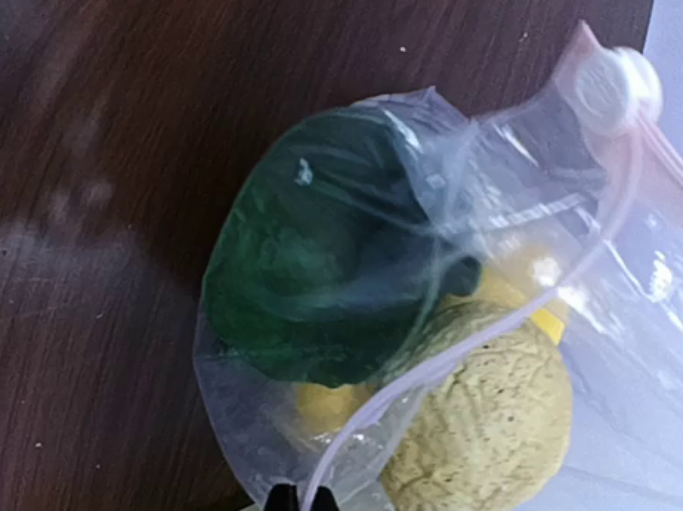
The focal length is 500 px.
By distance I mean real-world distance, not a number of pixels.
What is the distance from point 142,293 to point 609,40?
55.6 cm

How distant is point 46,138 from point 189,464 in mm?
223

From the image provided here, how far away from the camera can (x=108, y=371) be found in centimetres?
24.5

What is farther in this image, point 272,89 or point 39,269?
point 272,89

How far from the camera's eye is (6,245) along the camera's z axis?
19.2 centimetres

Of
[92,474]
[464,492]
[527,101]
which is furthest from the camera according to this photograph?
[527,101]

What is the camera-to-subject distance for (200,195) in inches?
9.79

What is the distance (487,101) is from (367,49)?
0.433ft

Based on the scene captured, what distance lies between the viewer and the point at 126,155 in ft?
0.712

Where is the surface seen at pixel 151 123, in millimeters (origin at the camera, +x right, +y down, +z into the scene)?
(-89, -63, 220)

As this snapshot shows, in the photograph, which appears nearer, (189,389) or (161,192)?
(161,192)

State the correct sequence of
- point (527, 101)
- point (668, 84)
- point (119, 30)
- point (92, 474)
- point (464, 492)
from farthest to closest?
point (668, 84), point (527, 101), point (92, 474), point (119, 30), point (464, 492)

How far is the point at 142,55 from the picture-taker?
0.206 meters

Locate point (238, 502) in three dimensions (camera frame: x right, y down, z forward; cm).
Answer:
(-7.4, 18.8, 34.2)

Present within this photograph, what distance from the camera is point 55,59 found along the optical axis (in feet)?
0.593

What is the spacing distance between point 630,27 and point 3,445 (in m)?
0.748

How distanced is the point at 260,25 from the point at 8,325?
0.197m

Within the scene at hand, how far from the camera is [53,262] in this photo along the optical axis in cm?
20.9

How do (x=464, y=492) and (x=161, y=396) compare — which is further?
(x=161, y=396)

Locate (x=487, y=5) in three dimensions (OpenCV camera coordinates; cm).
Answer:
(11.4, -18.9, 34.0)

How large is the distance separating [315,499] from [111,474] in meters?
0.241

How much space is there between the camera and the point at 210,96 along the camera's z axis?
234mm

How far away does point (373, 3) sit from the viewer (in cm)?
27.6
